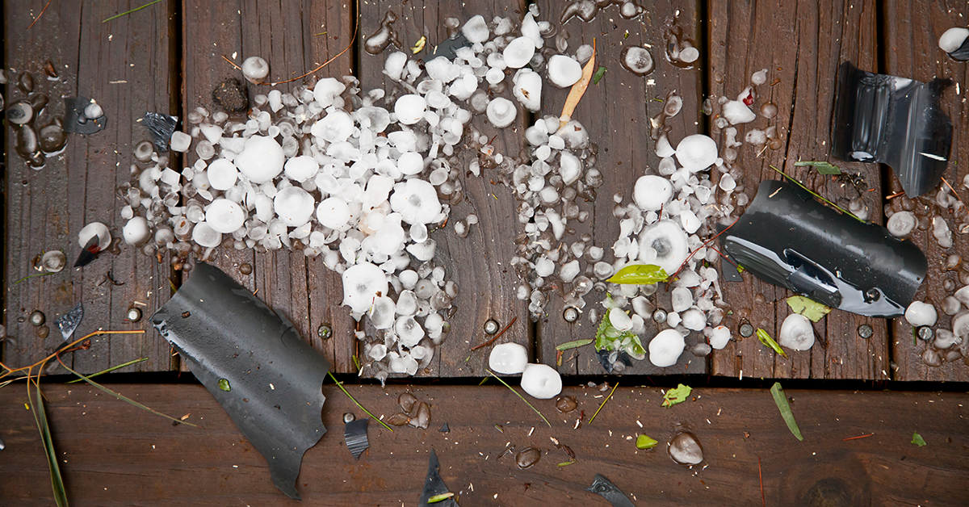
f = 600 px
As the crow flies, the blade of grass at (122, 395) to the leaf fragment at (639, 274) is 17 inches.
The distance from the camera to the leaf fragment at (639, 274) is 19 inches.
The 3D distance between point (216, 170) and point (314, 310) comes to 5 inches.
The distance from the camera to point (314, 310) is 19 inches.
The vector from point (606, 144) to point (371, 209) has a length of 8 inches.
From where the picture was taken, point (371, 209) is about 19 inches away.
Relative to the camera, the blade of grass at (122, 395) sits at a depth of 19 inches.
